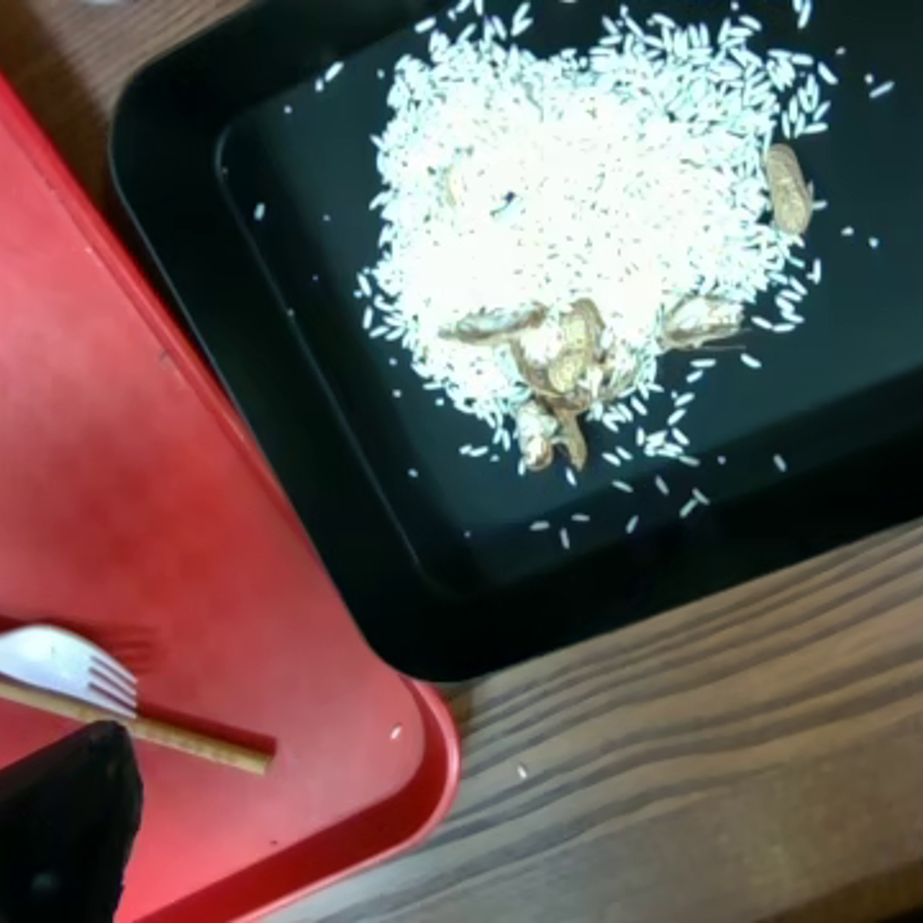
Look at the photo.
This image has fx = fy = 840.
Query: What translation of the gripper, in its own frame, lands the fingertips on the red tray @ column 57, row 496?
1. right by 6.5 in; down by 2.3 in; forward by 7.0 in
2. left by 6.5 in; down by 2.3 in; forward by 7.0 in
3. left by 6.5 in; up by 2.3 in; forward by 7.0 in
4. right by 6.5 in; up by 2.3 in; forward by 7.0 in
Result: 2
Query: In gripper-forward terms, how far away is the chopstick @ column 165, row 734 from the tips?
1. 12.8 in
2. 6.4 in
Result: 2
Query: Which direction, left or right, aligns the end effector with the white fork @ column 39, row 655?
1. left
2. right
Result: 1
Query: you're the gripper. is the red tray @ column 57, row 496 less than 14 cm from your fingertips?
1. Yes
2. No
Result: 2
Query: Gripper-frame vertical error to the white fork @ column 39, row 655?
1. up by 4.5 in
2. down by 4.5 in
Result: 2
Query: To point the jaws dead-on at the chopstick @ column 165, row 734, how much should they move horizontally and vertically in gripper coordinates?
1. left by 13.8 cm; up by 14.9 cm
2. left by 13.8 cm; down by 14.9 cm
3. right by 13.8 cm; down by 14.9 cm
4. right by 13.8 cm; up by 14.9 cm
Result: 2
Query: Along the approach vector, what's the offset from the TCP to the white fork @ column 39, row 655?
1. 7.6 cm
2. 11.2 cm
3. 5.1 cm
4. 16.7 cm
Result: 4
